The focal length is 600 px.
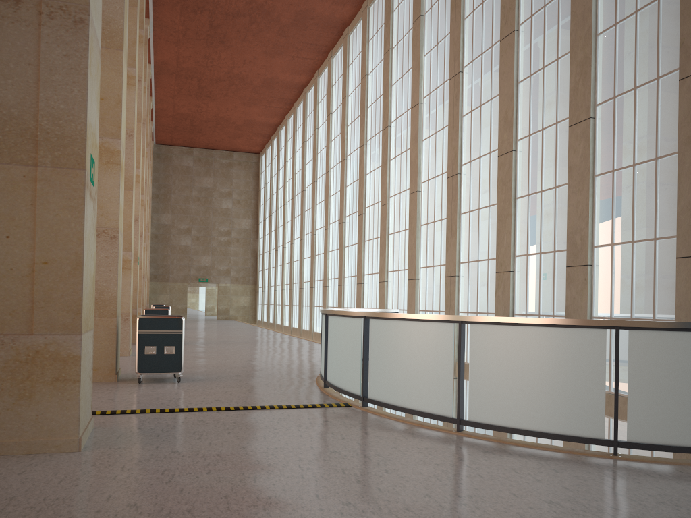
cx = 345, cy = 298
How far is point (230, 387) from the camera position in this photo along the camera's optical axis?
522 inches

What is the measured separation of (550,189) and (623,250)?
3.17m

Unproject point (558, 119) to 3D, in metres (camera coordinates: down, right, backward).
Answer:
(-4.67, 5.54, -15.55)

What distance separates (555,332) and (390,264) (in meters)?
18.7

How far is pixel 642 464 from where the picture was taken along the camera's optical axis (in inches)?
291

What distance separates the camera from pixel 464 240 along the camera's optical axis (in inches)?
795

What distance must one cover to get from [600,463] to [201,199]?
57.3 m

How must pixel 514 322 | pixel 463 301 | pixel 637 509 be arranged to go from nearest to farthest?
pixel 637 509 < pixel 514 322 < pixel 463 301

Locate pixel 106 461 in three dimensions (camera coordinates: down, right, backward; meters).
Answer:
(1.92, -2.80, -7.00)

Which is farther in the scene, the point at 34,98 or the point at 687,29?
the point at 687,29

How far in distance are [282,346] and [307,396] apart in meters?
13.9

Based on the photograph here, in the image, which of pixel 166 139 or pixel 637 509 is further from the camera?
pixel 166 139

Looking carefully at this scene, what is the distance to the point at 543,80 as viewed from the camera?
1613 cm

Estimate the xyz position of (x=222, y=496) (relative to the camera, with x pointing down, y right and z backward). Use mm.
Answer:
(1940, -1207, -5851)

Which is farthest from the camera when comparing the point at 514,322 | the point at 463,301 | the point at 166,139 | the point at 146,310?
the point at 166,139

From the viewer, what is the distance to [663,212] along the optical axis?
1222cm

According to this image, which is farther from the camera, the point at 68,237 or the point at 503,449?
the point at 503,449

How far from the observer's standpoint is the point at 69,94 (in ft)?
24.4

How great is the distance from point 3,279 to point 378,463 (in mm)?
5053

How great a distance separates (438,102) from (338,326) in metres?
13.3

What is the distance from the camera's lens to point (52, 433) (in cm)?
737

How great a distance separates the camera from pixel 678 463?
291 inches

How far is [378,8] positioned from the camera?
28.9m
